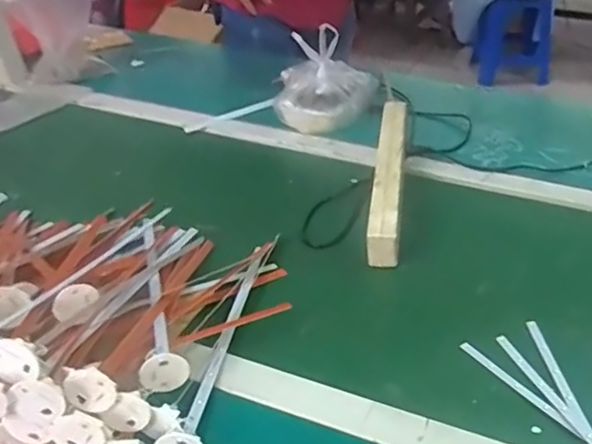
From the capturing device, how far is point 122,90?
1.277 metres

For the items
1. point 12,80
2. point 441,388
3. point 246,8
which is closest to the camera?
point 441,388

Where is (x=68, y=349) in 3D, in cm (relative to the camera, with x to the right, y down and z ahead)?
(-19.1, 11.0, 53.3)

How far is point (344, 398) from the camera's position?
515 mm

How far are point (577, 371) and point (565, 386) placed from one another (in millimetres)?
27

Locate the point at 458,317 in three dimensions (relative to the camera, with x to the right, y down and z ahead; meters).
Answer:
(0.172, 0.102, 0.593)

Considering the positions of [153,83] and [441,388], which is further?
[153,83]

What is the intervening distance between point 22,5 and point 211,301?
2.718 feet

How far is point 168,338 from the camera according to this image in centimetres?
58.4

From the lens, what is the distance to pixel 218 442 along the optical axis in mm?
493

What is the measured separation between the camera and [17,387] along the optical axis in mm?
459

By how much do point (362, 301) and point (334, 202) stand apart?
0.662 ft

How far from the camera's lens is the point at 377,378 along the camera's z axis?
0.547m

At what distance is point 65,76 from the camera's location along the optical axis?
124.1 cm

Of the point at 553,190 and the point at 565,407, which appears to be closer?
the point at 565,407

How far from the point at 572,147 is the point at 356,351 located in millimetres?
530

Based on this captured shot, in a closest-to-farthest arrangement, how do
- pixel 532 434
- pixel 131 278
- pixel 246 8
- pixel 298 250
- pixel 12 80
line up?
pixel 532 434
pixel 131 278
pixel 298 250
pixel 12 80
pixel 246 8

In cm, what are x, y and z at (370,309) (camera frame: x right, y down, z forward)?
(8.2, 9.5, 62.4)

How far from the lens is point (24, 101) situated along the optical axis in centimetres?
119.5

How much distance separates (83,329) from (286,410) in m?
0.193

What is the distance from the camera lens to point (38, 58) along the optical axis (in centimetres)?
123.8

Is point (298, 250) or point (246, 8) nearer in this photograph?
point (298, 250)

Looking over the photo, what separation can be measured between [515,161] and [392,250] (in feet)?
1.016
